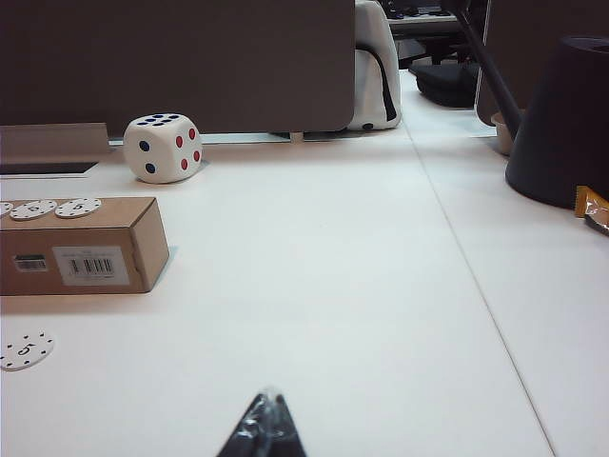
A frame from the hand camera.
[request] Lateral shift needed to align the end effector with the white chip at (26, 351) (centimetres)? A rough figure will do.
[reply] Something like 21 cm to the left.
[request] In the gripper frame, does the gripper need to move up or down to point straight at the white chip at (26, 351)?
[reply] Move the gripper down.
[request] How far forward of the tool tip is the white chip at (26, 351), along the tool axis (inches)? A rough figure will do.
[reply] Estimated 6 in.
